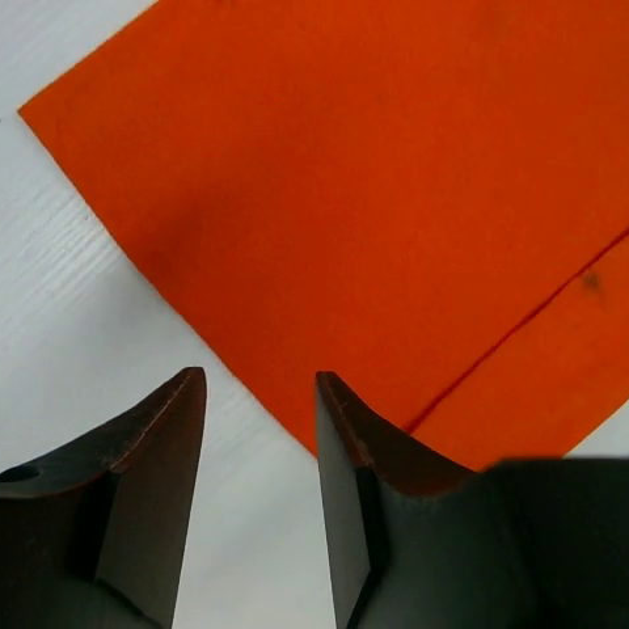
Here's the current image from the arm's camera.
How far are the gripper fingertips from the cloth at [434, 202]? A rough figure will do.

Approximately 7 in.

